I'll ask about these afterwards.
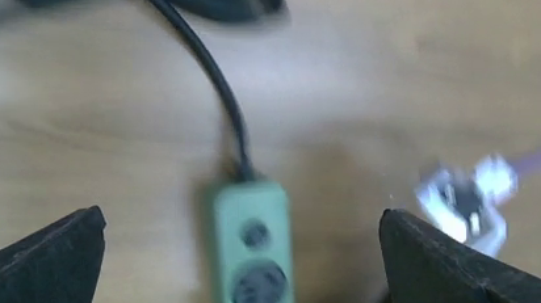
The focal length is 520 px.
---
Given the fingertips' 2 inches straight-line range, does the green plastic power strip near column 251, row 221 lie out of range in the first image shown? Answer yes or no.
Yes.
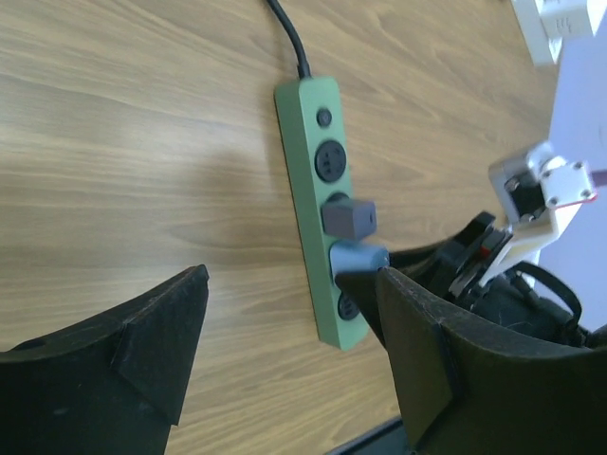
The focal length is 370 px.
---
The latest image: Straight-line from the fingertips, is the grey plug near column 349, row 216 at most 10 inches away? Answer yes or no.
Yes.
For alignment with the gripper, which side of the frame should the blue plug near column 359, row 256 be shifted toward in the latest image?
left
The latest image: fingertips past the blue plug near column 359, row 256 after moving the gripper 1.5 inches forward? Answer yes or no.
No.
